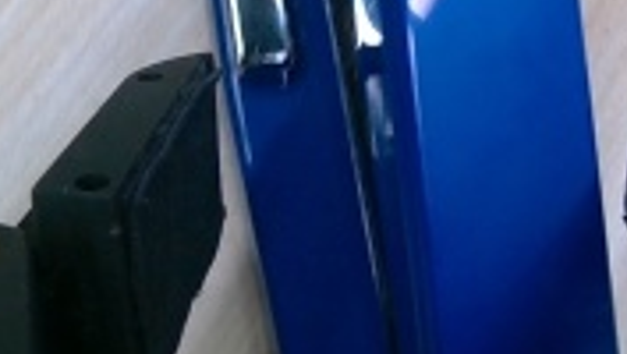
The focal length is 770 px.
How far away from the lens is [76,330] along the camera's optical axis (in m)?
0.073

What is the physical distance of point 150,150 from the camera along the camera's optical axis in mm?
77

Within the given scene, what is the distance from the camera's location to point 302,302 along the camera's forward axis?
103mm

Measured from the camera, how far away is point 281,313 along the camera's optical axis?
104 millimetres

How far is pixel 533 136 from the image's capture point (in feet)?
0.251

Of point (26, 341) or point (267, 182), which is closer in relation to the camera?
point (26, 341)

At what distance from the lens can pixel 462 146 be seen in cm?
7.6

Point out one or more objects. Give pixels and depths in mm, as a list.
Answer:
- blue stapler (433, 129): 75 mm

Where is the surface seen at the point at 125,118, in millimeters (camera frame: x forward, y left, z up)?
(82, 19, 6)

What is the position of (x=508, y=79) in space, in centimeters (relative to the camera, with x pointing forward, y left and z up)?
(7.6, -2.0, 1.0)

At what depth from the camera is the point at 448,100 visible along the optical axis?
7.5 centimetres

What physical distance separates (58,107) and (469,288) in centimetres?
8.3

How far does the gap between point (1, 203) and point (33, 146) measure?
0.010 metres

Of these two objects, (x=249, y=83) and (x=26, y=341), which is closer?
(x=26, y=341)

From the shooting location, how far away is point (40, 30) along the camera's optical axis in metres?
0.135

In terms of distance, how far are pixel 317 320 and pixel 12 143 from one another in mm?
62

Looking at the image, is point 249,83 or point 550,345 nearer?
point 550,345
